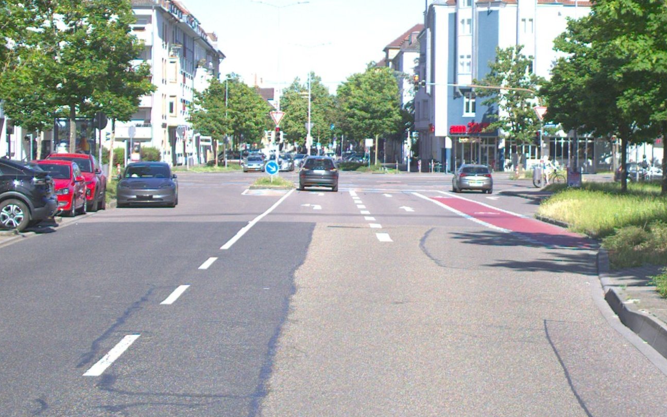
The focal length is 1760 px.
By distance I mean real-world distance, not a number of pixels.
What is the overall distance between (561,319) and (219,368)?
5310 millimetres

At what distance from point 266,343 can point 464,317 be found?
9.99 ft

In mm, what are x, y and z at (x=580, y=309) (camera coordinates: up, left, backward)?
(-1050, -2591, -18468)

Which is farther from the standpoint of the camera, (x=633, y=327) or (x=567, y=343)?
(x=633, y=327)

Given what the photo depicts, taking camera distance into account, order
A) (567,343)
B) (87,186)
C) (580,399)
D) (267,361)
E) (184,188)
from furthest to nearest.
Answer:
(184,188), (87,186), (567,343), (267,361), (580,399)

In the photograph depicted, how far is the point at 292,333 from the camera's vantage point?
1500 centimetres

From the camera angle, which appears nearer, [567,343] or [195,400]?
[195,400]

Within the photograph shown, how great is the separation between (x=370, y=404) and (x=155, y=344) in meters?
3.49

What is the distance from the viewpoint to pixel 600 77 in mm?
66345

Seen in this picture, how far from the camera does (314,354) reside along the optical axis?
44.4ft

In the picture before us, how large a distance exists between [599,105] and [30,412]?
58.8 metres

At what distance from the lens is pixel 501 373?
12.6 metres

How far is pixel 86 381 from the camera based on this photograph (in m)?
11.7

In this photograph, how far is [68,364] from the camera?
12583mm

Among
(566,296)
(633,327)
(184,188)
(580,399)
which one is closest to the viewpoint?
(580,399)

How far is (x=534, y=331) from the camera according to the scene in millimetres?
15661

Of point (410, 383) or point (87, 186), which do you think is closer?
point (410, 383)

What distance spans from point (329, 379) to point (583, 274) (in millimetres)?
12634

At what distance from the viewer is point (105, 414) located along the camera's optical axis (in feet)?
33.8

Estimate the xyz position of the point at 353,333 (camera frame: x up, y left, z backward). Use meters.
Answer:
(-1.06, -0.17, -15.05)

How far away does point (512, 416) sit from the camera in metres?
10.5

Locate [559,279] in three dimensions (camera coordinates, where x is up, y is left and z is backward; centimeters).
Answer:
(-92, -293, -2282)

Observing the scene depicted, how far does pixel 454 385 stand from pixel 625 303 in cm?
805
